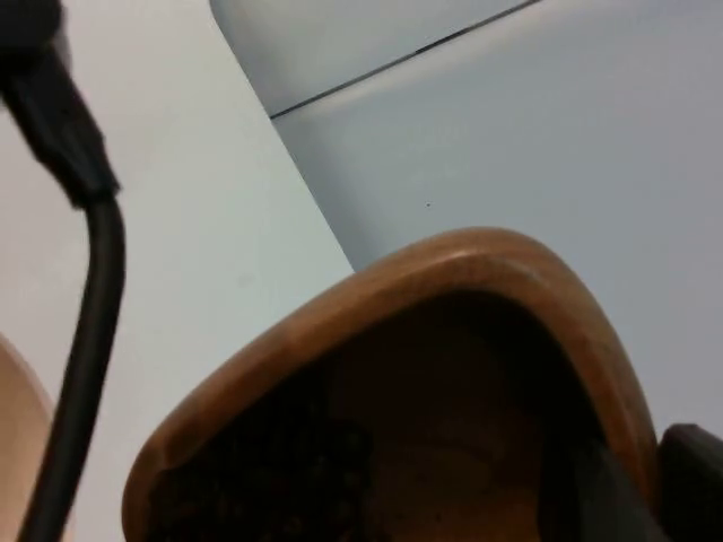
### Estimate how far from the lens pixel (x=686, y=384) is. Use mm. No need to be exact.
542

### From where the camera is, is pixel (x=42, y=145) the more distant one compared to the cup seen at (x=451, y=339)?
no

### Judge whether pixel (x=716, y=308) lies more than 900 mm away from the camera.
no

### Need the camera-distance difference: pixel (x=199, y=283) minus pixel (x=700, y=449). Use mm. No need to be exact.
348

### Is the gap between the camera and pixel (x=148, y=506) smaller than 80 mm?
no

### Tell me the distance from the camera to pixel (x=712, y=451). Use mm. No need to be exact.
106

